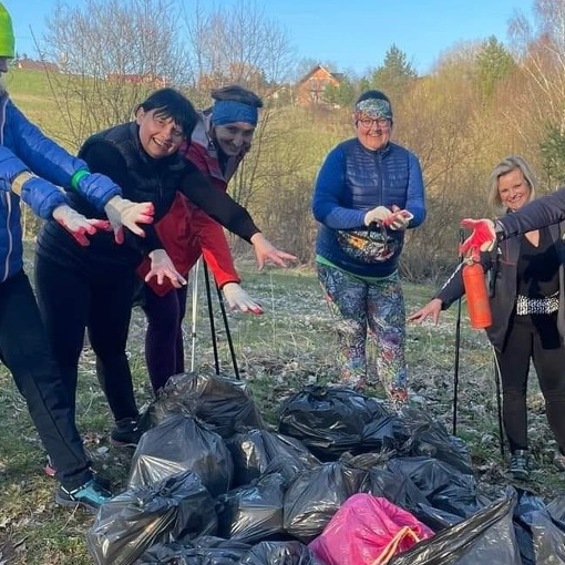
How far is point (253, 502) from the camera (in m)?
3.434
